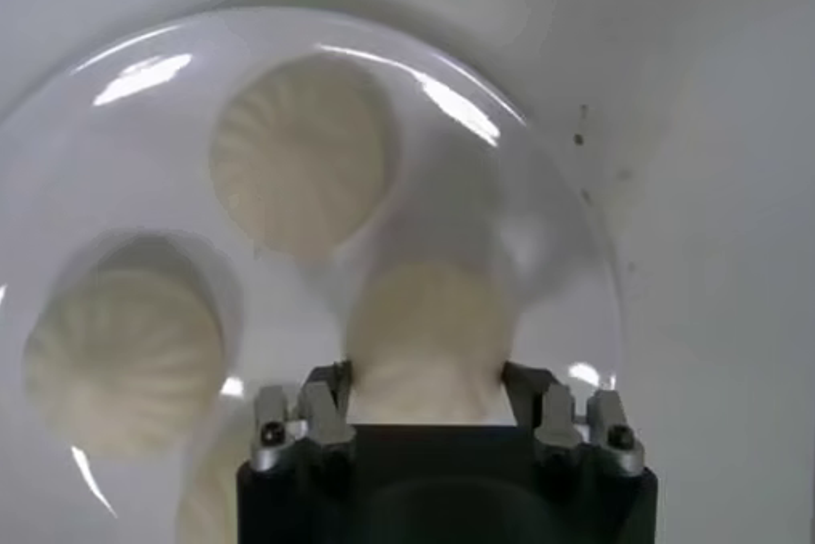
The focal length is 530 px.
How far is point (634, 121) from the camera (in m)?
0.28
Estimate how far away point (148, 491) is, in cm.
24.6
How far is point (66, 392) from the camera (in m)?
0.23
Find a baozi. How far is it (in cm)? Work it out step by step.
Position in the image: (429, 342)
Endpoints: (347, 342), (510, 342)
Apparent size = 510 - 347 = 163 px
True size: about 7.3 cm
Depth = focal length * true size / apparent size = 530 * 7.3 / 163 = 23.7 cm
